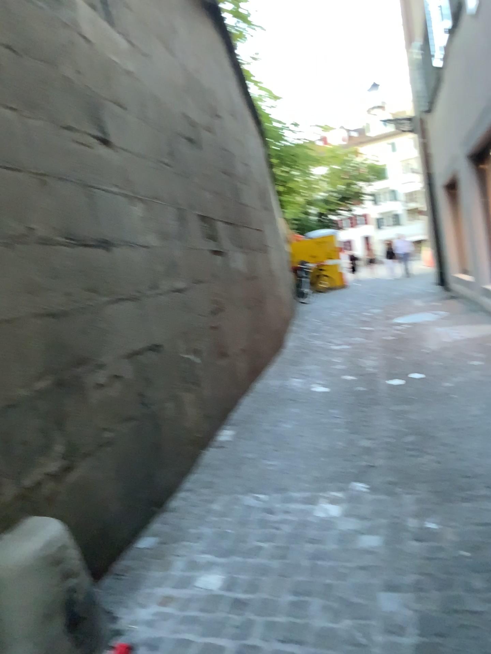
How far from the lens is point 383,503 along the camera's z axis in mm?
2559

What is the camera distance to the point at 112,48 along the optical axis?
3.43 metres

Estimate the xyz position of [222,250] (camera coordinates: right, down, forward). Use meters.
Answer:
(-0.17, -0.56, 4.32)

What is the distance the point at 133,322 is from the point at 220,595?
4.44 feet

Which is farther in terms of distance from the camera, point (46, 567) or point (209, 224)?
point (209, 224)

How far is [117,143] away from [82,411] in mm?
1497

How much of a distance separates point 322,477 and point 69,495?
1.33 metres

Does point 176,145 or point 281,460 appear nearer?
point 281,460

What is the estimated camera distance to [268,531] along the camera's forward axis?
2480 millimetres

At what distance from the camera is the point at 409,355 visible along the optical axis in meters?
4.94

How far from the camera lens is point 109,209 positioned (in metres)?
2.77

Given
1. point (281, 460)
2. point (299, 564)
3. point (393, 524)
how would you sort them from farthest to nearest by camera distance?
point (281, 460) → point (393, 524) → point (299, 564)

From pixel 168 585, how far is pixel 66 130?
2120 millimetres

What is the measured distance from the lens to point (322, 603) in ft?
6.35

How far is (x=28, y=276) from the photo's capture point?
233 cm

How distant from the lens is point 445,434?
3256mm

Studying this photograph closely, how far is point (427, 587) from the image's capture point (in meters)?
1.92

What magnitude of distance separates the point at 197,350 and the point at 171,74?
2207mm

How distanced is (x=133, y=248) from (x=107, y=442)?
1029 mm

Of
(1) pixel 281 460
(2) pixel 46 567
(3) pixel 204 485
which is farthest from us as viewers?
(1) pixel 281 460

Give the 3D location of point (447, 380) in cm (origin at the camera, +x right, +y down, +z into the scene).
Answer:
(156, 47, 416)

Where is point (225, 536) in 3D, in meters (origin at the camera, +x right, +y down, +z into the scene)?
(-0.09, 1.00, 2.49)
